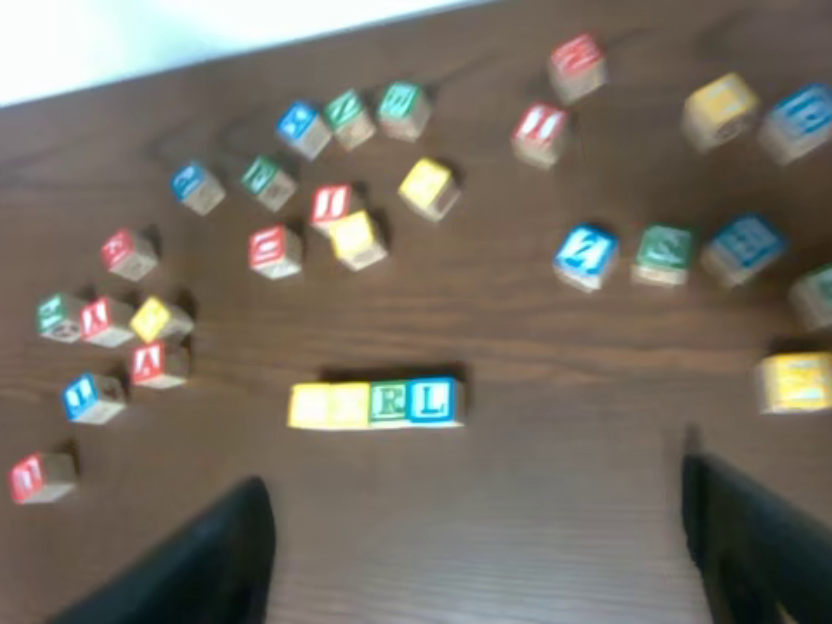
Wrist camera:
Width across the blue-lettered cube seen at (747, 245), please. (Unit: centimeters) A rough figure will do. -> Roughly 5 cm
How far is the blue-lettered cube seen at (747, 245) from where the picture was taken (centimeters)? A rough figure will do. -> Roughly 35 cm
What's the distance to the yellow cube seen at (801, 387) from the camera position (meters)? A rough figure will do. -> Roughly 0.32 m
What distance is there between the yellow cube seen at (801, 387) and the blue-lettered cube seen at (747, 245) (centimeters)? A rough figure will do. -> Roughly 9 cm
